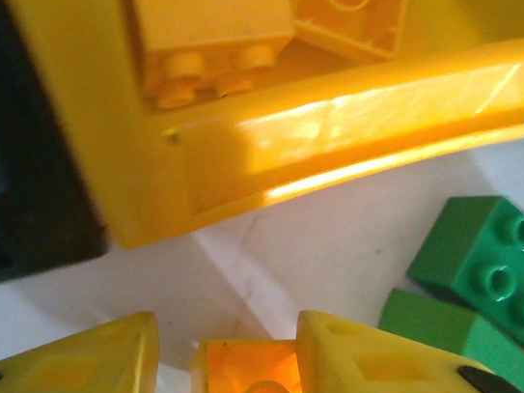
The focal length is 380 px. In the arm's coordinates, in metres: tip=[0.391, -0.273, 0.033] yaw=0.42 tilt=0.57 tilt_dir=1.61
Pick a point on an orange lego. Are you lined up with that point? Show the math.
Orange lego: at (249, 383)
Where the gripper would land: (226, 330)
Offset right in the picture: about 0.004 m
Offset up in the picture: about -0.011 m
Picture right, in the arm's axes = (cos(yaw), sin(yaw)) = (cos(0.42), sin(0.42)) = (0.913, 0.408)
Picture up, in the arm's axes = (-sin(yaw), cos(yaw)) = (-0.408, 0.913)
Move = offset right * picture right + offset up * picture up = 0.004 * (0.913, 0.408) + (-0.011) * (-0.408, 0.913) = (0.008, -0.008) m
Target = tip + move = (0.391, -0.273) + (0.008, -0.008) = (0.399, -0.281) m
Distance to move = sqrt(0.008^2 + (-0.008)^2) = 0.011 m
Lined up (within 0.02 m)? 0.011 < 0.02, so yes
